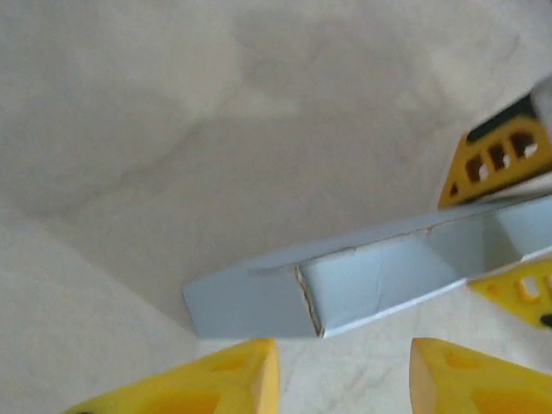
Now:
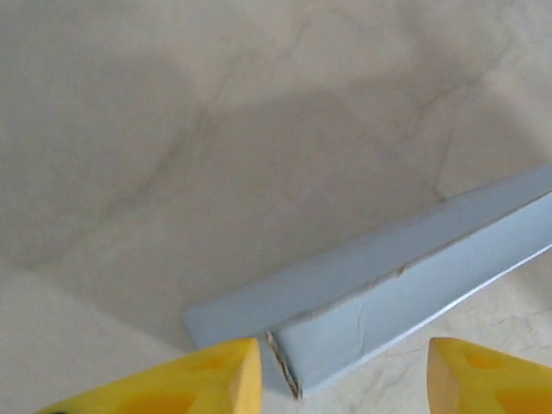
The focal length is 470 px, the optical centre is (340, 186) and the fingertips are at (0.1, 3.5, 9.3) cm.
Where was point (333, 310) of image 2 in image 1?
[358, 256]
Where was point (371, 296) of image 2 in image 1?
[392, 252]
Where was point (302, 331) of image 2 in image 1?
[329, 270]
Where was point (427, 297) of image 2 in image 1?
[438, 269]
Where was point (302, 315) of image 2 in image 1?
[330, 254]
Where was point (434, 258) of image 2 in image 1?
[451, 228]
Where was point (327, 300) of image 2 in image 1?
[353, 244]
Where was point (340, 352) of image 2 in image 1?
[359, 303]
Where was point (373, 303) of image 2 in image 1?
[392, 261]
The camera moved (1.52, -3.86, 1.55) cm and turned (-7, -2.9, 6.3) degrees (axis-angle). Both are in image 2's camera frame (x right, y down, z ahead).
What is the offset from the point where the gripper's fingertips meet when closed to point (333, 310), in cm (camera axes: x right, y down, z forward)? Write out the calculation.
Match in image 1: (358, 256)
Lens distortion: small
Corrected for the turn = (358, 256) rotated by (7, 2.9, -6.3) degrees = (386, 195)
Disparity in y = 195 - 310 = -115 px
Pixels from centre = 195 - 186 = 9 px
Depth = (focal length × move down - pixels from centre × move ahead) / disparity = (470 × (-3.86) - 9 × 1.55) / (-115) = (-1814.2 - 13.95) / (-115) = -1828.15 / (-115) = 15.9 cm
Right of the camera = (x - centre x) × depth / focal length = (333 - 340) × 15.9 / 470 = -0.2 cm
Down from the camera = (y - centre y) × depth / focal length = (310 - 186) × 15.9 / 470 = 4.2 cm
From the fingertips = (right, down, depth) - fingertips = (-0.2, 4.2, 15.9) - (0.1, 3.5, 9.3) = (-0.3, 0.7, 6.6) cm
Between the fingers? no
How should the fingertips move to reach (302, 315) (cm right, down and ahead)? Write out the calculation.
Match in image 1: (330, 254)
Lens distortion: small
Corrected for the turn = (330, 254) rotated by (7, 2.9, -6.3) degrees = (358, 196)
Disparity in y = 196 - 315 = -119 px
Pixels from centre = 196 - 186 = 10 px
Depth = (focal length × move down - pixels from centre × move ahead) / disparity = (470 × (-3.86) - 10 × 1.55) / (-119) = (-1814.2 - 15.5) / (-119) = -1829.7 / (-119) = 15.4 cm
Right of the camera = (x - centre x) × depth / focal length = (302 - 340) × 15.4 / 470 = -1.2 cm
Down from the camera = (y - centre y) × depth / focal length = (315 - 186) × 15.4 / 470 = 4.2 cm
From the fingertips = (right, down, depth) - fingertips = (-1.2, 4.2, 15.4) - (0.1, 3.5, 9.3) = (-1.3, 0.7, 6.1) cm
Between the fingers? no
